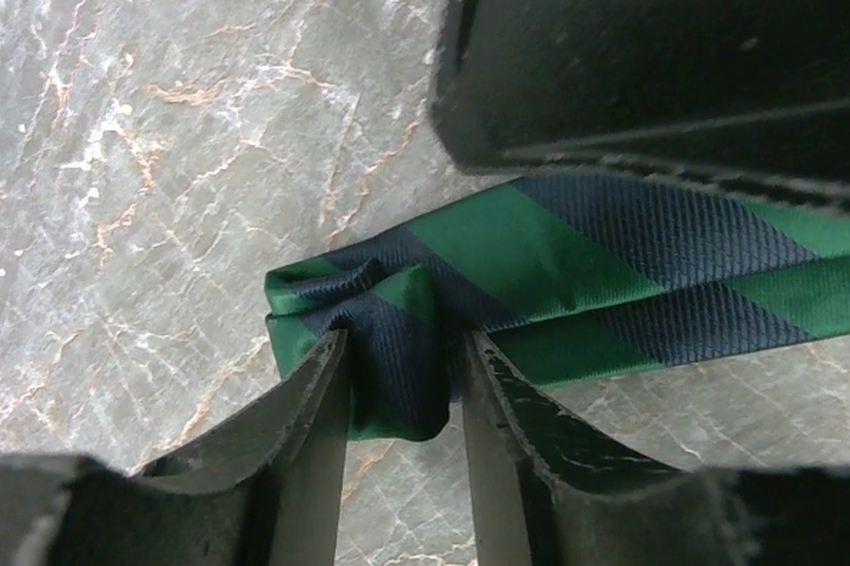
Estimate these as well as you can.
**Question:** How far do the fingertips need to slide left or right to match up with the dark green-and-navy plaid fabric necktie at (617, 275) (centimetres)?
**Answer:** right by 4.3 centimetres

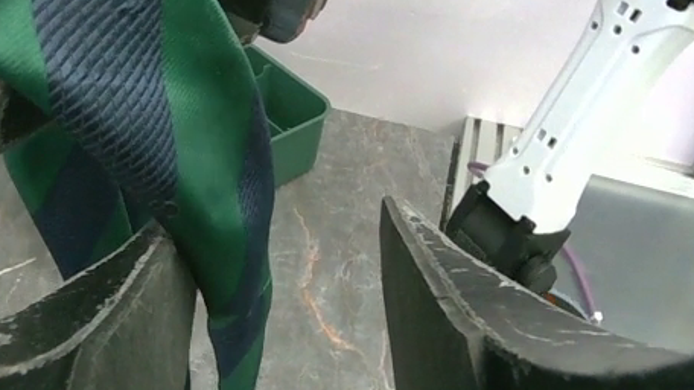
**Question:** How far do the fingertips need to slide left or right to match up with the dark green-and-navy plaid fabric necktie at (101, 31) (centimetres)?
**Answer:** left by 2.7 centimetres

